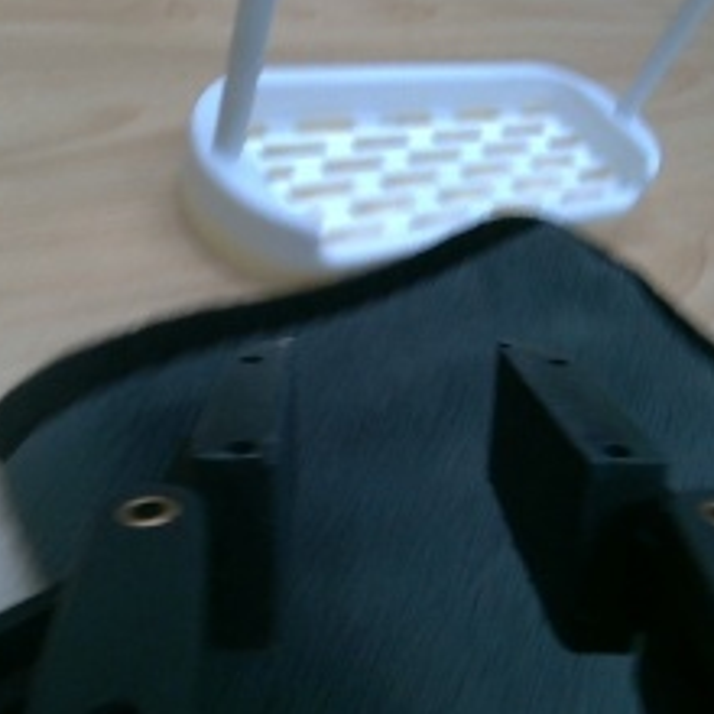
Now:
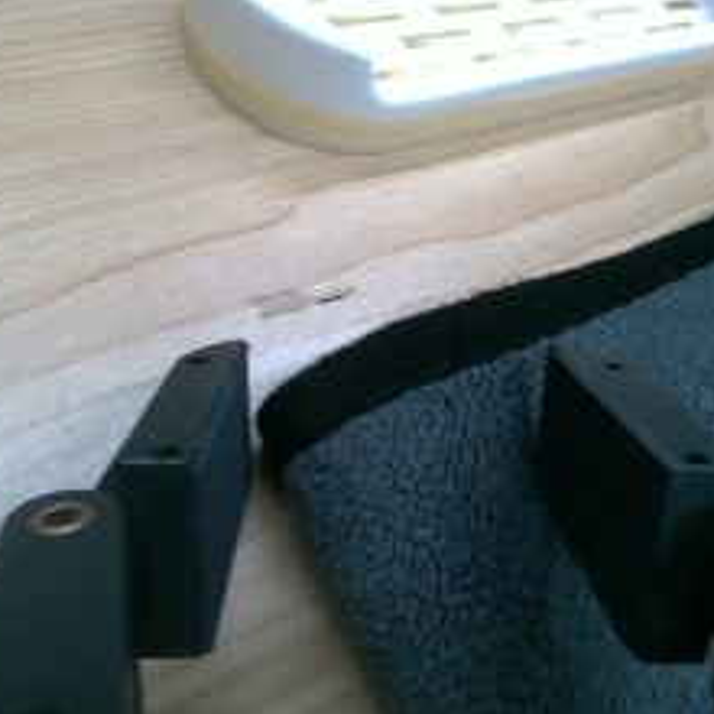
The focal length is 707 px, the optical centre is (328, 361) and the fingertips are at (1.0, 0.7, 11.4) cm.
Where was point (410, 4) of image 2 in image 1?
[363, 178]
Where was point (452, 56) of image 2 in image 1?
[391, 221]
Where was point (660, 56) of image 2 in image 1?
[573, 218]
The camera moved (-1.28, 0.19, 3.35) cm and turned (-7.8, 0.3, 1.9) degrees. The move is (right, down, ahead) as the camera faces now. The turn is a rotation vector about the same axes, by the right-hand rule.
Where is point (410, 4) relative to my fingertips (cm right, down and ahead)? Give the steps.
Match in image 1: (363, 178)
Lens distortion: small
With the camera's turn undone = (363, 178) rotated by (7.8, -0.3, -1.9) degrees = (353, 70)
Parallax in y = 70 - 4 = 66 px
Pixels from centre = 70 - 361 = -291 px
Depth = (focal length * move down - pixels from centre * move ahead) / parallax = (707 * 0.19 - (-291) * 3.35) / 66 = (134.33 - (-974.85)) / 66 = 1109.18 / 66 = 16.8 cm
Right of the camera = (x - centre x) * depth / focal length = (410 - 328) * 16.8 / 707 = 1.9 cm
Down from the camera = (y - centre y) * depth / focal length = (4 - 361) * 16.8 / 707 = -8.5 cm
From the fingertips = (right, down, depth) - fingertips = (1.9, -8.5, 16.8) - (1.0, 0.7, 11.4) = (0.9, -9.2, 5.4) cm
Would closing now pinch that exact spot? no
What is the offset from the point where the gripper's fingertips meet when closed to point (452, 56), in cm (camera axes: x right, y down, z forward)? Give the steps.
Match in image 1: (391, 221)
Lens distortion: small
With the camera's turn undone = (391, 221) rotated by (7.8, -0.3, -1.9) degrees = (383, 116)
Parallax in x = 383 - 452 = -69 px
Pixels from centre = 383 - 328 = 55 px
Depth = (focal length * move right - pixels from centre * move ahead) / parallax = (707 * (-1.28) - 55 * 3.35) / (-69) = (-904.96 - 184.25) / (-69) = -1089.21 / (-69) = 15.8 cm
Right of the camera = (x - centre x) * depth / focal length = (452 - 328) * 15.8 / 707 = 2.8 cm
Down from the camera = (y - centre y) * depth / focal length = (56 - 361) * 15.8 / 707 = -6.8 cm
From the fingertips = (right, down, depth) - fingertips = (2.8, -6.8, 15.8) - (1.0, 0.7, 11.4) = (1.8, -7.5, 4.4) cm
Would closing now pinch that exact spot? no
